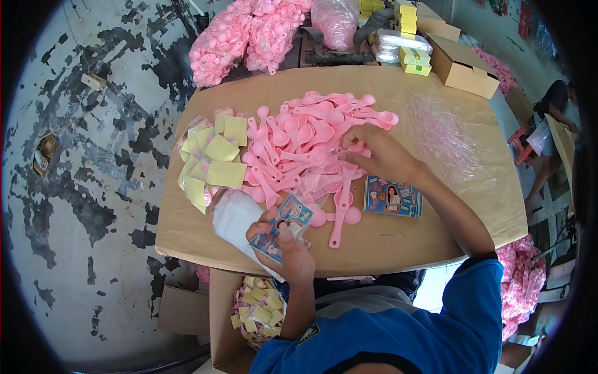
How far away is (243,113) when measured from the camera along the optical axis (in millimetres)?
504

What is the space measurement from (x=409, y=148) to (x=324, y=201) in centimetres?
23.6

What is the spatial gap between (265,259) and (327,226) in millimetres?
151

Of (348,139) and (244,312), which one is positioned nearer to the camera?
(348,139)

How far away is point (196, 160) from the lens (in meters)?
0.449

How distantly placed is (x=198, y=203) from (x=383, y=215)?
0.409 meters

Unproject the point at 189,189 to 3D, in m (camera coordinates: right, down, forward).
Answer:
(-0.264, 0.014, 0.426)

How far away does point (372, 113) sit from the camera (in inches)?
16.36

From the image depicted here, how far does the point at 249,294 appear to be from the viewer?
0.879 m

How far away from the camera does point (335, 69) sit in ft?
1.734

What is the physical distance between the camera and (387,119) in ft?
1.275

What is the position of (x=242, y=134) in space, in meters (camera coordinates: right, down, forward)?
(-0.137, -0.129, 0.476)

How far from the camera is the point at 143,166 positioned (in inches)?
31.16

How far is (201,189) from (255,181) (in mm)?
132

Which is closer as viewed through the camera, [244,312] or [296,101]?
[296,101]

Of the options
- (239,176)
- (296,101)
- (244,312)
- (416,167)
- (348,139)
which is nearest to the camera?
(416,167)

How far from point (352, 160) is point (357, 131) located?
1.90 inches

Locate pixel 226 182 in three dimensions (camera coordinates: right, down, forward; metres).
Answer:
(-0.153, -0.004, 0.406)

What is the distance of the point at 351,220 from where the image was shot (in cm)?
34.9

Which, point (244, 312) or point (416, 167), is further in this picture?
point (244, 312)

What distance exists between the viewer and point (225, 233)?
38.4 centimetres

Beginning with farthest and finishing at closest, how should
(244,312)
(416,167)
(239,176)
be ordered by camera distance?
(244,312) → (239,176) → (416,167)

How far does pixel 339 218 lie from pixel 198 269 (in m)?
1.163
